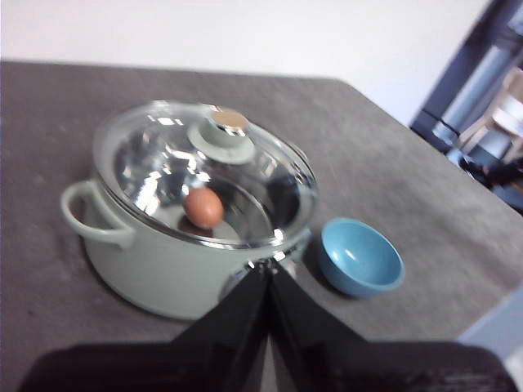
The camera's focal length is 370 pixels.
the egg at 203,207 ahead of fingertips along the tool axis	10.8 inches
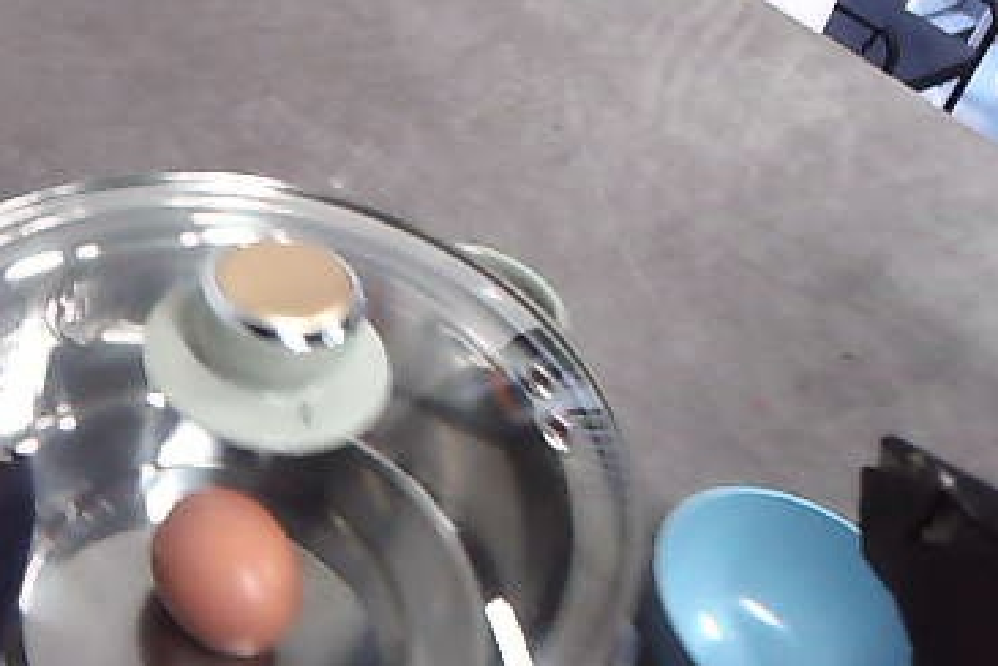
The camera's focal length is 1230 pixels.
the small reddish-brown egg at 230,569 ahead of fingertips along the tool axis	8.5 inches
